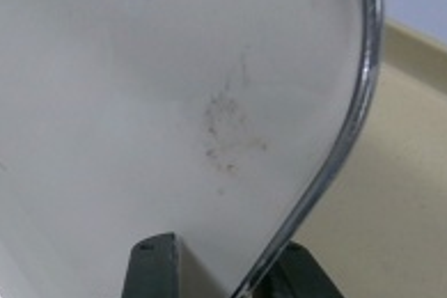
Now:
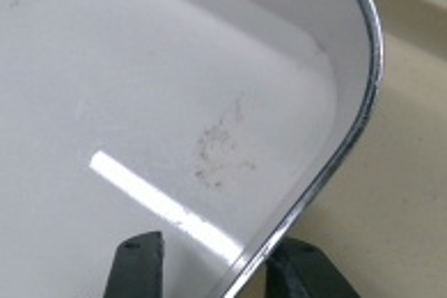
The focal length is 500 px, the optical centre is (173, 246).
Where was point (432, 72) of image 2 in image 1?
out of view
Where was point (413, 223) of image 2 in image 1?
out of view
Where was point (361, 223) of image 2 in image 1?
[418, 256]
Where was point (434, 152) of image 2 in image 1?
out of view
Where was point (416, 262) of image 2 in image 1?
out of view
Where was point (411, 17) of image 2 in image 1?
out of view
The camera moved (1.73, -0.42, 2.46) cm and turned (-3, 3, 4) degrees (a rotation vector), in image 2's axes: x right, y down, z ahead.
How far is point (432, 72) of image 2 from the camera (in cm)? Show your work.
Same point in image 1: out of view, so can't triangulate
Estimated depth: about 14.3 cm
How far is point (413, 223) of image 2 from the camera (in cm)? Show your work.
Same point in image 1: out of view, so can't triangulate
Estimated depth: about 12.9 cm
